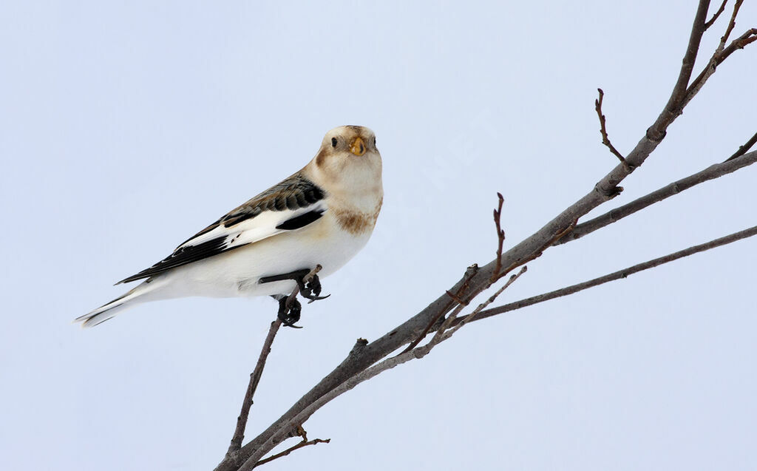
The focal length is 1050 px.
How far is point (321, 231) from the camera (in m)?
0.475
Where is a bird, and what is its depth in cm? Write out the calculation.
Location: (276, 234)
Opposite edges: (83, 325), (381, 176)
Size in pixels = sqrt((381 - 83)^2 + (325 - 176)^2) = 333 px
True size: about 15.4 cm
Depth = focal length * true size / size in pixels = 1050 * 15.4 / 333 = 48.6 cm
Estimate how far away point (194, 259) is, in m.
0.497
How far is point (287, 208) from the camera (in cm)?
48.8
